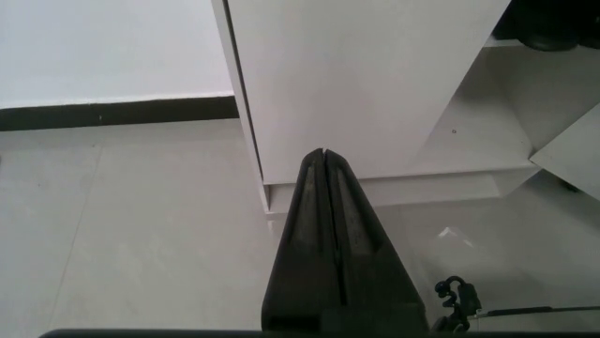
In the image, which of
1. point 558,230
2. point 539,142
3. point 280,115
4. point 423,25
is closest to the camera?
point 423,25

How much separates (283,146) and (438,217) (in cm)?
35.8

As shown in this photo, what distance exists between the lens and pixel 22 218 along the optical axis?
1.840 ft

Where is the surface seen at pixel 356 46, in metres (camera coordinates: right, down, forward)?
(0.053, -0.114, 0.272)

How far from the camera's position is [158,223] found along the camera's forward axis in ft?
1.83

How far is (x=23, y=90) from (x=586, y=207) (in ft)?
3.64

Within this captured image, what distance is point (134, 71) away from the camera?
56.6 centimetres

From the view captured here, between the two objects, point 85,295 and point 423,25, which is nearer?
point 423,25

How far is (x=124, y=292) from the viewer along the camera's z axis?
50.1 cm

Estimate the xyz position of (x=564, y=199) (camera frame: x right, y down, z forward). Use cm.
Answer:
(53.1, 5.0, 60.1)

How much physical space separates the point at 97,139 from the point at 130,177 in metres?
0.13

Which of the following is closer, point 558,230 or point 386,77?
point 386,77

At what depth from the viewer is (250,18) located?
0.794 ft

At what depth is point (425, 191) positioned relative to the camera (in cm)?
58.3

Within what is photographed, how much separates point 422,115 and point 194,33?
1.285 ft

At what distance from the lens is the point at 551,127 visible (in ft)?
1.44

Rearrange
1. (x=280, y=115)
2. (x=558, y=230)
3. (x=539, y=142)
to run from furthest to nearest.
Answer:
(x=558, y=230) → (x=539, y=142) → (x=280, y=115)

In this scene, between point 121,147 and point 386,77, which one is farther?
point 121,147

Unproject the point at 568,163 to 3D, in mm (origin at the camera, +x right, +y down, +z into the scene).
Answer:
(397, -15, 443)

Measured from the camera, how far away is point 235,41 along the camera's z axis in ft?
0.85

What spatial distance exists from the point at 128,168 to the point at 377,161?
0.48m

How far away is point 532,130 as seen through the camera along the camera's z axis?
0.48m

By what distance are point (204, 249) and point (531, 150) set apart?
562mm
